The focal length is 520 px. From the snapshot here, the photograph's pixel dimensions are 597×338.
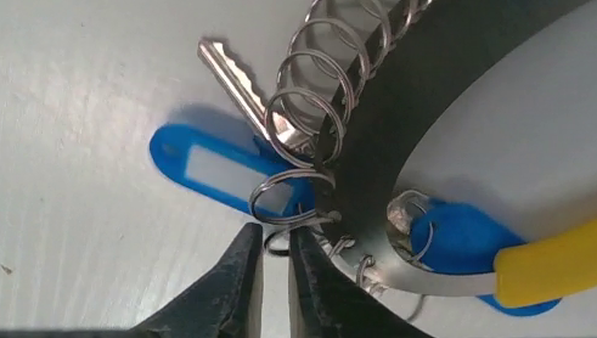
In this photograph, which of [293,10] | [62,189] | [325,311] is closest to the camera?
[325,311]

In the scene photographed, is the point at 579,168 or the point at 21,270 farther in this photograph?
the point at 21,270

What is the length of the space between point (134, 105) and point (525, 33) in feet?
0.33

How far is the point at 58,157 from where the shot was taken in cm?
15.3

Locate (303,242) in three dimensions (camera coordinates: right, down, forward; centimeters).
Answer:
(0.1, 1.8, 12.9)

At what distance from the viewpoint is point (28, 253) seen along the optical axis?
0.17 m

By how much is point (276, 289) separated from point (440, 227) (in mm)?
55

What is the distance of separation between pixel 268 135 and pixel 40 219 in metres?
0.08

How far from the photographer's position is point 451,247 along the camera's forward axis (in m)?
0.14

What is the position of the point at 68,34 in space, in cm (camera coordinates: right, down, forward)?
(-6.2, -3.6, 13.8)

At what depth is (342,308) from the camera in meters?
0.09

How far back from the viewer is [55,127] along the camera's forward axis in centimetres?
14.9

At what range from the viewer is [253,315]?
10.7cm

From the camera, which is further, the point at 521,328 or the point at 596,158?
the point at 521,328

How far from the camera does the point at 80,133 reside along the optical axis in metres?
0.15

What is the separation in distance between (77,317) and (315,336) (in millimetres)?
133

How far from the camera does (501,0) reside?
4.63 inches

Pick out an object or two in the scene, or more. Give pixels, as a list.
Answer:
- keyring (333,63)
